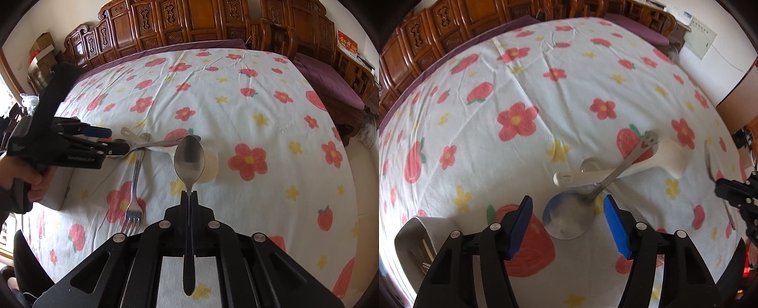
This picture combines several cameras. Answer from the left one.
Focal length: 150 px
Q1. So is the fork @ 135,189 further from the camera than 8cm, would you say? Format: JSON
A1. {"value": true}

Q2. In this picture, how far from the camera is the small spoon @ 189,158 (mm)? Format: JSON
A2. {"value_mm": 145}

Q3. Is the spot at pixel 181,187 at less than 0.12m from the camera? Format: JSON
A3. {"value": false}

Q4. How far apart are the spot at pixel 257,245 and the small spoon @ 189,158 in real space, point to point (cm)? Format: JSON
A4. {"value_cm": 10.3}

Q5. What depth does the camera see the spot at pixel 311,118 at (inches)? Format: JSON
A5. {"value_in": 8.0}

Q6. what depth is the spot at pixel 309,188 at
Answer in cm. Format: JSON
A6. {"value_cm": 14.7}

